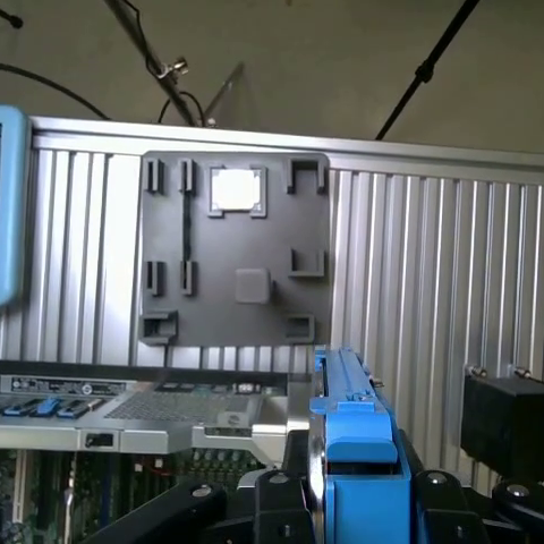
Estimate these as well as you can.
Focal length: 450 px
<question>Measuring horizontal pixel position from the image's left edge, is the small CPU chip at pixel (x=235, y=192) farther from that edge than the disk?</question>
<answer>no</answer>
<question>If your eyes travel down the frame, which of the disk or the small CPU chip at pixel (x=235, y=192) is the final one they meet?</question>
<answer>the disk</answer>
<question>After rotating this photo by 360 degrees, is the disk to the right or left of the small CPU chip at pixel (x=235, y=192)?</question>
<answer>right</answer>
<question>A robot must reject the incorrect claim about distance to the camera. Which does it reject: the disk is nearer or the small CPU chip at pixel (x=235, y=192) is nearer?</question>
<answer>the small CPU chip is nearer</answer>
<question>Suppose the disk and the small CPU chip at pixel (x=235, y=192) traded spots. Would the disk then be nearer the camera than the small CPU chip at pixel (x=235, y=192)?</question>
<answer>no</answer>
